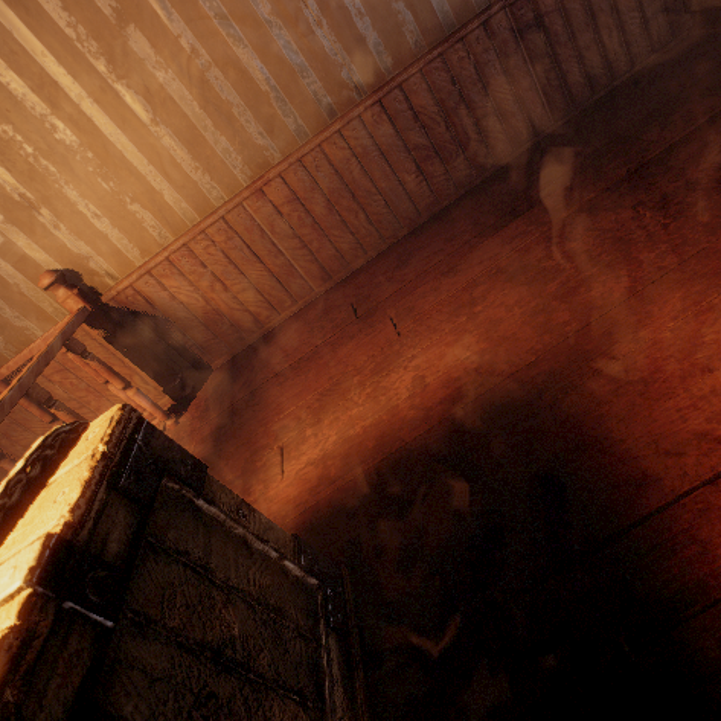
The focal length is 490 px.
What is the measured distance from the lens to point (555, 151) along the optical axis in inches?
115

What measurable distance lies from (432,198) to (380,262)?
1.90 ft

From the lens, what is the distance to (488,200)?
9.88ft

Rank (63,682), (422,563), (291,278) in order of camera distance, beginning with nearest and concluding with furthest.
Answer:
(63,682) < (422,563) < (291,278)

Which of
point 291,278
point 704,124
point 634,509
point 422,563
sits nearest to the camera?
point 634,509

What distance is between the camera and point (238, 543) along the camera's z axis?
50.6 inches

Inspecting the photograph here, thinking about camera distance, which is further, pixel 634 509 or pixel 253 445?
pixel 253 445

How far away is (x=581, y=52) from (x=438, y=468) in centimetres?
293

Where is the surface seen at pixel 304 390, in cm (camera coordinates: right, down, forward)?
(-29, 16, 269)

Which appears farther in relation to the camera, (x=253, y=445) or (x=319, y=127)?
(x=319, y=127)

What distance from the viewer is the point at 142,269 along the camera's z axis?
334 cm

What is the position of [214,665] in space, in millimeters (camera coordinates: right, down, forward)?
(-279, 593, 1001)

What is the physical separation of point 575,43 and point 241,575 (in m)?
3.49

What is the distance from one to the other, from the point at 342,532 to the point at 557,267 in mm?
1424

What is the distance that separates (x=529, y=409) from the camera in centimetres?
162

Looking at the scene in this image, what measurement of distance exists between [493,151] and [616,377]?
2277 millimetres

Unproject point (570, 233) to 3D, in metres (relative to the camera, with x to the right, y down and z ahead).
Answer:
(1.00, -0.60, 2.20)

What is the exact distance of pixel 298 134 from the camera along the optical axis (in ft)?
10.1

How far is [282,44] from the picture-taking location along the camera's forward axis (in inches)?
111

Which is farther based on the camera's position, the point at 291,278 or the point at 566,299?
the point at 291,278

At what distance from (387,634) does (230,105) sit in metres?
2.90

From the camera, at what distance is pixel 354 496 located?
186 cm

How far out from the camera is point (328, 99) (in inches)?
118
